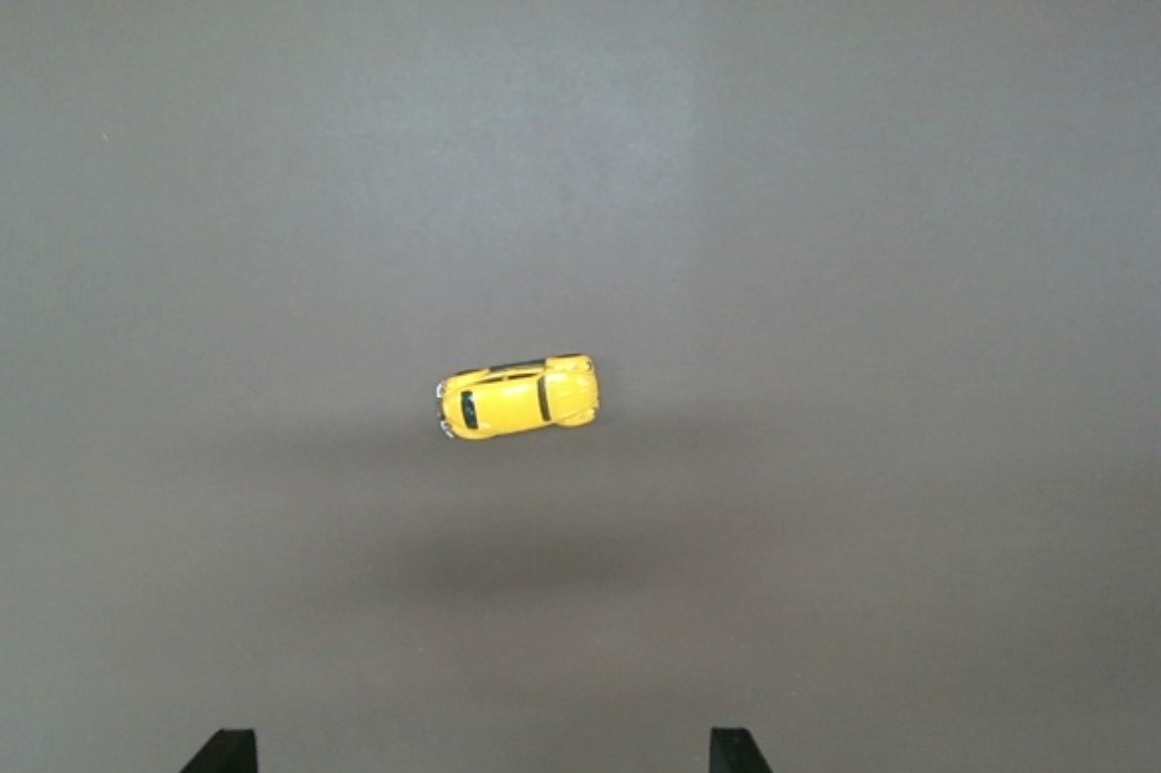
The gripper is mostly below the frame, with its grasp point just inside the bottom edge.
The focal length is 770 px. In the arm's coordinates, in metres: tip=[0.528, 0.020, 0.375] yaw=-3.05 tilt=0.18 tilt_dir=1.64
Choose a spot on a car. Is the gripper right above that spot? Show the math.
Car: at (517, 398)
Going straight down, the gripper lands at: (519, 402)
Error right in the picture ≈ -0.001 m
Error up in the picture ≈ 0.003 m
Picture right, in the arm's axes = (cos(yaw), sin(yaw)) = (cos(-3.05), sin(-3.05)) = (-0.996, -0.091)
Picture up, in the arm's axes = (-sin(yaw), cos(yaw)) = (0.091, -0.996)
Move = error right × picture right + error up × picture up = -0.001 × (-0.996, -0.091) + 0.003 × (0.091, -0.996) = (0.001, -0.003) m
Goal = tip + move = (0.528, 0.020) + (0.001, -0.003) = (0.529, 0.017) m
Distance to move = √(0.001² + (-0.003)²) = 0.003 m
Lined up (within 0.02 m)? 0.003 < 0.02, so yes
